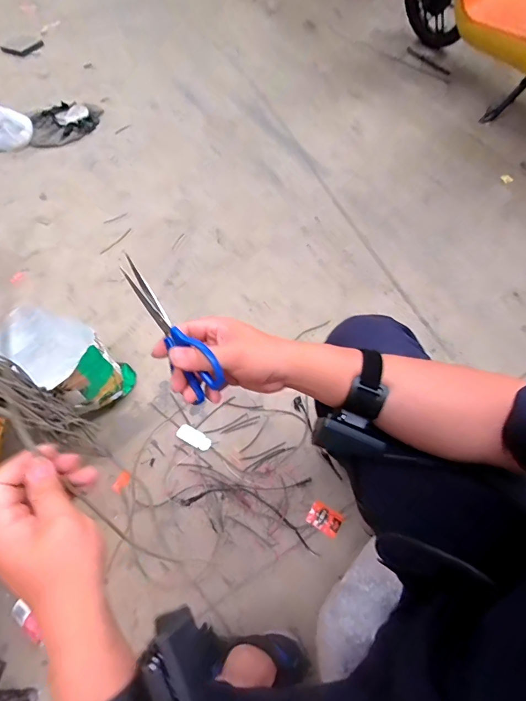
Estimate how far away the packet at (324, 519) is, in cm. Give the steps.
Edges: (309, 509), (339, 529)
Actual size ~ 7.8 cm
Size in the image = sqrt((339 - 309)**2 + (529 - 509)**2) = 36 px
Focal length ~ 380 px
Distance from the camera = focal length * actual size / size in the image = 380 * 7.8 / 36 = 82.3 cm
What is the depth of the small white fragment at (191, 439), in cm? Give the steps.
Edges: (178, 428), (210, 447)
Actual size ~ 9.1 cm
Size in the image = sqrt((210 - 178)**2 + (447 - 428)**2) = 37 px
Distance from the camera = focal length * actual size / size in the image = 380 * 9.1 / 37 = 93.5 cm
